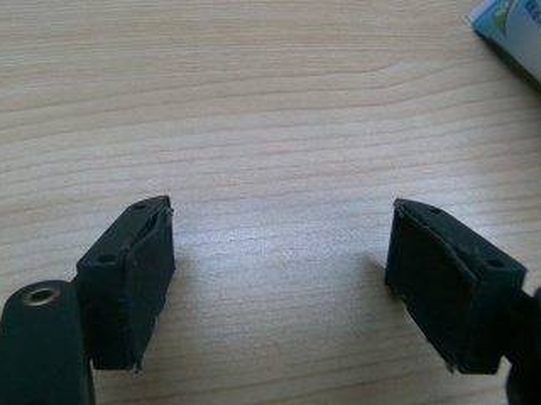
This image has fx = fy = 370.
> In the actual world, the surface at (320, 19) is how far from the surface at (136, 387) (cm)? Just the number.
16.1
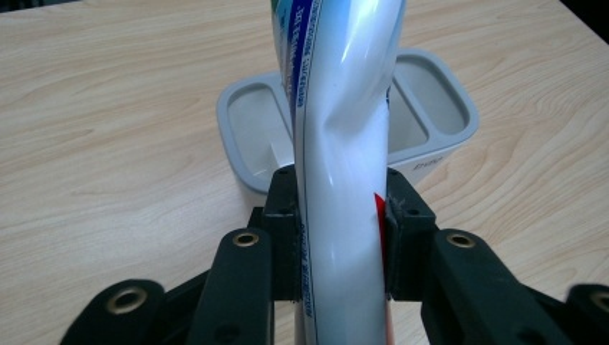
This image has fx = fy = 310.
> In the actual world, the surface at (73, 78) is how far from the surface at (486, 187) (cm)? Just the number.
41.6
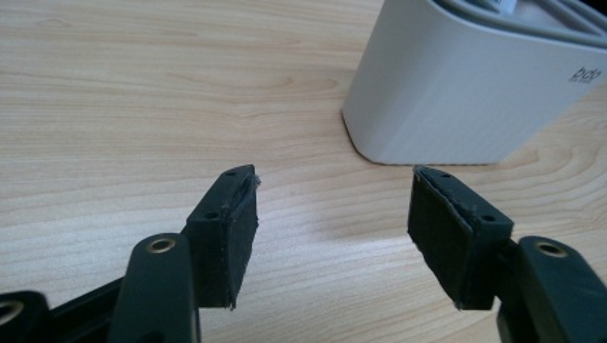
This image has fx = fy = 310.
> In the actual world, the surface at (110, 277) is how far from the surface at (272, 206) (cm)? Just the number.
8.8
